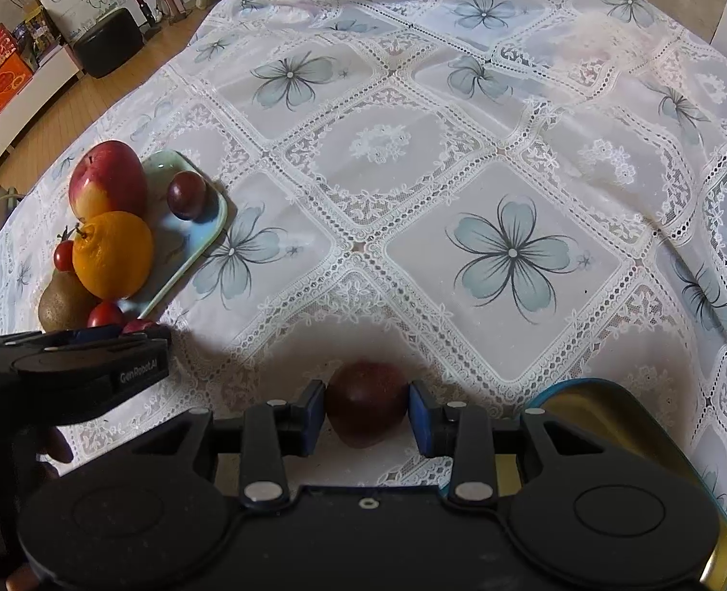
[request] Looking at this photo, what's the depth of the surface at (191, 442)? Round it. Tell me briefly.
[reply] That's 7 centimetres.
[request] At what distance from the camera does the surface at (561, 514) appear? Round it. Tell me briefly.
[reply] Estimated at 4 centimetres.
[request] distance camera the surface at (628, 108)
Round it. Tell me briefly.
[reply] 18 centimetres from the camera.
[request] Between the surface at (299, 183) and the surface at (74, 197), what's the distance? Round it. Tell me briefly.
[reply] Looks like 19 centimetres.
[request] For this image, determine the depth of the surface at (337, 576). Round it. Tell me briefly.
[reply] Looks like 4 centimetres.
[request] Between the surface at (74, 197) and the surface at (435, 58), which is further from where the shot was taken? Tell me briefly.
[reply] The surface at (435, 58) is further away.
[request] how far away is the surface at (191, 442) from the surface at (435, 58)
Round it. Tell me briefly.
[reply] Somewhere around 31 centimetres.
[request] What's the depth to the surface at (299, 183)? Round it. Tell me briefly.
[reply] The camera is 24 centimetres from the surface at (299, 183).
